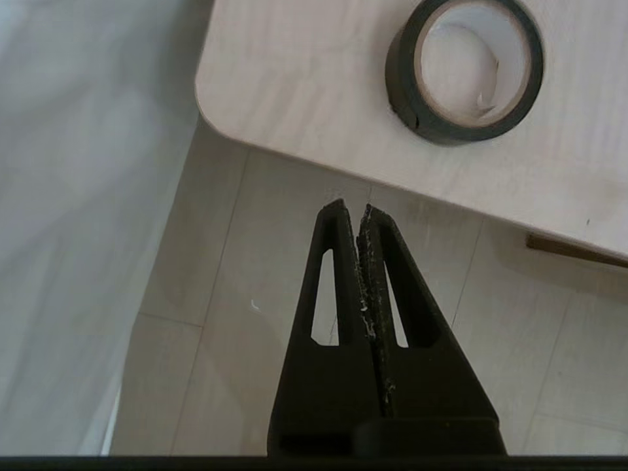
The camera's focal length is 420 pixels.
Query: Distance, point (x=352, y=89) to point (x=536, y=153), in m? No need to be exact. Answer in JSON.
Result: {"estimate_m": 0.08}
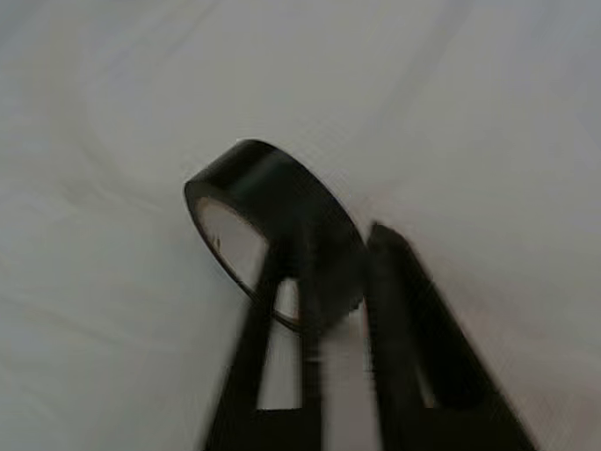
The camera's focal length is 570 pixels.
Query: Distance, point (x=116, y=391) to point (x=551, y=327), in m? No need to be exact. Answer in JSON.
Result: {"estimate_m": 0.12}
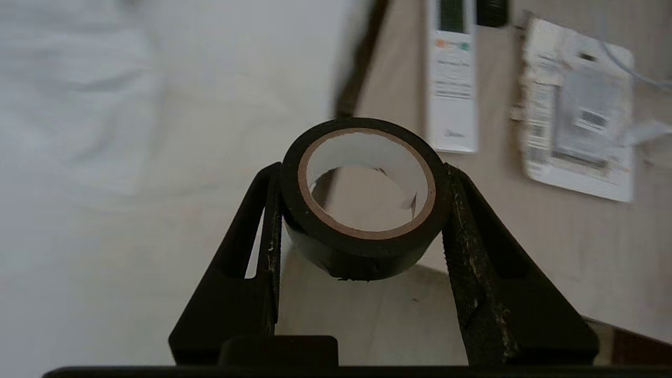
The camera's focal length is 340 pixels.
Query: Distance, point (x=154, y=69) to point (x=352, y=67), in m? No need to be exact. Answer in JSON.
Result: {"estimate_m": 0.18}
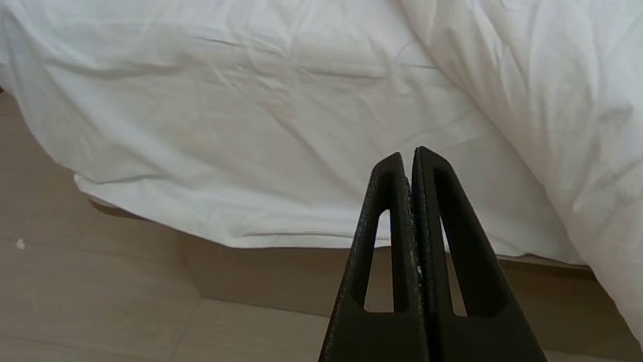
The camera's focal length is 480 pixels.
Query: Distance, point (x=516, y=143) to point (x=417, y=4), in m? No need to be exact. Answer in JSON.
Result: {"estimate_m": 0.16}
